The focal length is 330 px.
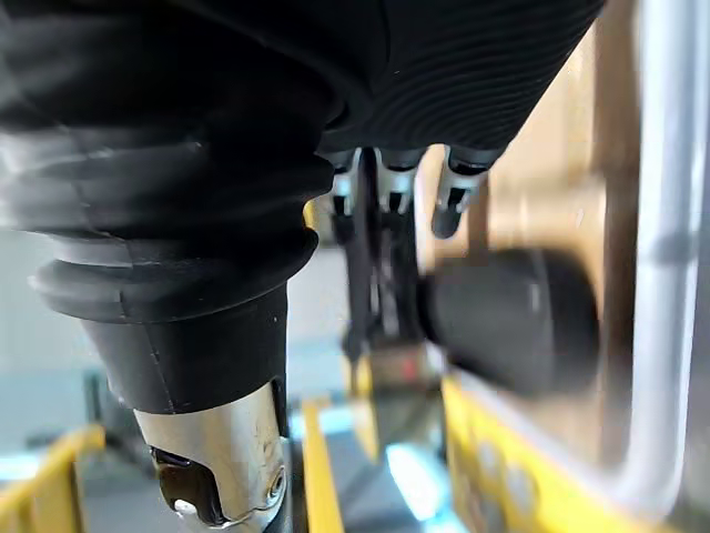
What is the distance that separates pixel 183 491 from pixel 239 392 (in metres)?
0.03

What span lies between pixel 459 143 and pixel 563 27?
1.40 inches

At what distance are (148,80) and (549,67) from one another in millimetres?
79

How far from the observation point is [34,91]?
0.165ft

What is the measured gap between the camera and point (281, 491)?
0.10 m

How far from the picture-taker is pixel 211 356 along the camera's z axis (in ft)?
0.22

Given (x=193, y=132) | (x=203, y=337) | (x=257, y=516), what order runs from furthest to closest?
1. (x=257, y=516)
2. (x=203, y=337)
3. (x=193, y=132)

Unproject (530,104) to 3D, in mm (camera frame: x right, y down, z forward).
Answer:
(47, -44, 85)

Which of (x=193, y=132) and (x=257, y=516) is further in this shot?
(x=257, y=516)

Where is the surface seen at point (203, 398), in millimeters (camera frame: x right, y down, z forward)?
(-30, 25, 71)

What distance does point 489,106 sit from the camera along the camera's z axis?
0.08 metres

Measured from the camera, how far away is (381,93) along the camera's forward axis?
6.9cm

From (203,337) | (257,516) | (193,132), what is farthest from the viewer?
(257,516)

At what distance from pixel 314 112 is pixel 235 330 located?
0.146 feet

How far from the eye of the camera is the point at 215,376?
0.07 metres

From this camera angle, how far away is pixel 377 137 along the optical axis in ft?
0.30

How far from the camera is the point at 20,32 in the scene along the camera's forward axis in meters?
0.04

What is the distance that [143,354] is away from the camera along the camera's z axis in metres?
0.07

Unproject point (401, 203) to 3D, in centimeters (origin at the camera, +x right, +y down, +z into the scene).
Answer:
(2.9, -4.0, 17.7)

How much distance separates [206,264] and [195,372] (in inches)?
1.02

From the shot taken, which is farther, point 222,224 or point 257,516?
point 257,516

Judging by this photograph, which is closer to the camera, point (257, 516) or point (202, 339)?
point (202, 339)
